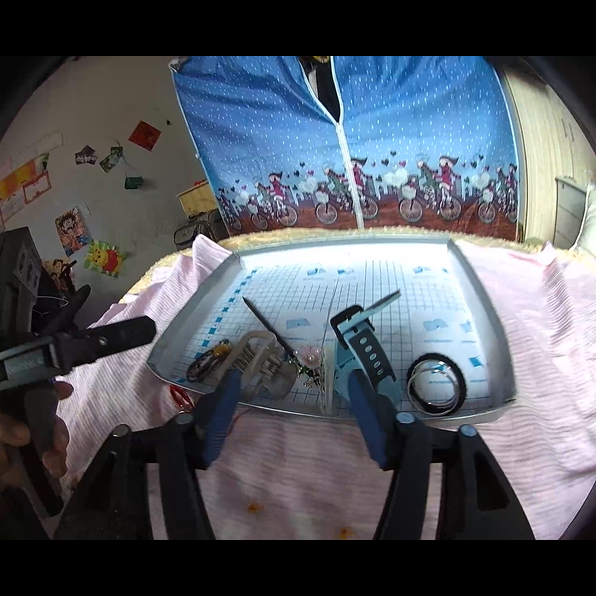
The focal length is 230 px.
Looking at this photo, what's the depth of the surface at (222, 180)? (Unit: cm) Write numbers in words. one hundred centimetres
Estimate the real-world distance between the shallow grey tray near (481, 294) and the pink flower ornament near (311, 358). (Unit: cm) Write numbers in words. eighteen centimetres
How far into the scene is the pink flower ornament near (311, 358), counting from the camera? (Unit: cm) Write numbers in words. nineteen centimetres
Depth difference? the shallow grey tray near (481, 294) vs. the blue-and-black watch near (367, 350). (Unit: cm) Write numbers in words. four centimetres
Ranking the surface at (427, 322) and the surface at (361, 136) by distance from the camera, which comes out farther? the surface at (361, 136)
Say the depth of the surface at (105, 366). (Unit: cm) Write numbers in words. twenty-two centimetres
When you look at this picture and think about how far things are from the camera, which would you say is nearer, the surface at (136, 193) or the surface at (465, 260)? the surface at (465, 260)
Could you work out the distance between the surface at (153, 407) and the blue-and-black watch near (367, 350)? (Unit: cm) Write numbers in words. twenty-two centimetres
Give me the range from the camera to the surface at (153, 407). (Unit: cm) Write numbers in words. nineteen centimetres
